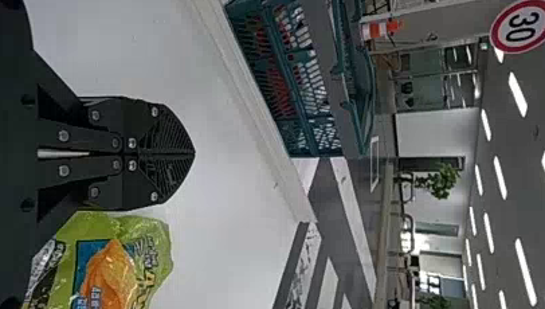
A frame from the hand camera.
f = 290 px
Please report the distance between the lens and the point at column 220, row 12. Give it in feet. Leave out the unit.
1.2
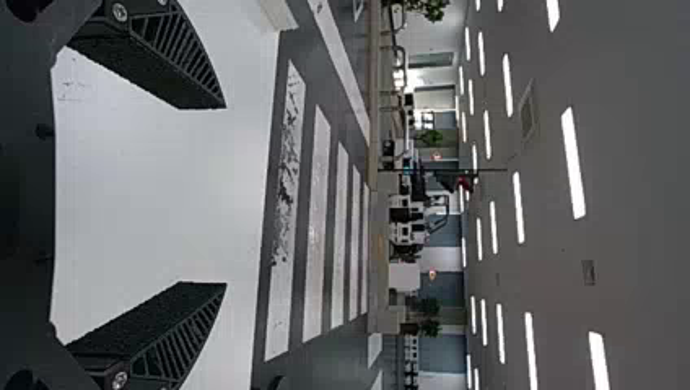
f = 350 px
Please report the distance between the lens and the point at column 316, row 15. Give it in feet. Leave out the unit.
11.7
